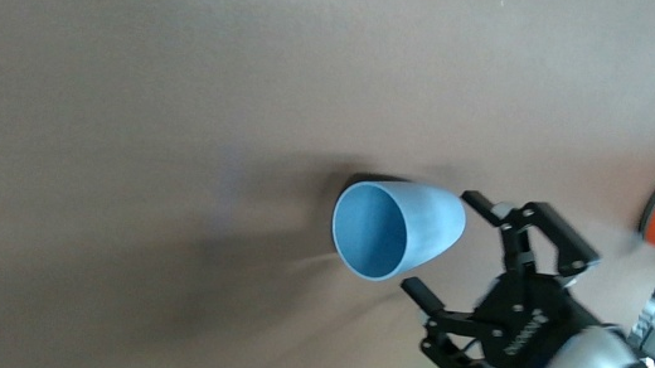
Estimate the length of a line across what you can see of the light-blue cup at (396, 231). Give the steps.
True size ≈ 11.6 cm
Opposite edges: (333, 231), (462, 231)
Apparent size = 462 - 333 = 129 px
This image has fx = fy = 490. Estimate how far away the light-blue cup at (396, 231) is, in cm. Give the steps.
Distance from the camera = focal length · true size / apparent size = 490 · 11.6 / 129 = 44.1 cm
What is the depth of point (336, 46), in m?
0.335
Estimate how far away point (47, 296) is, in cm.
28.2
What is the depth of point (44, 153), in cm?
24.8
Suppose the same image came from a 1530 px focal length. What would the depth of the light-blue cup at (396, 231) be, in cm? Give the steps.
Distance from the camera = focal length · true size / apparent size = 1530 · 11.6 / 129 = 137.6 cm
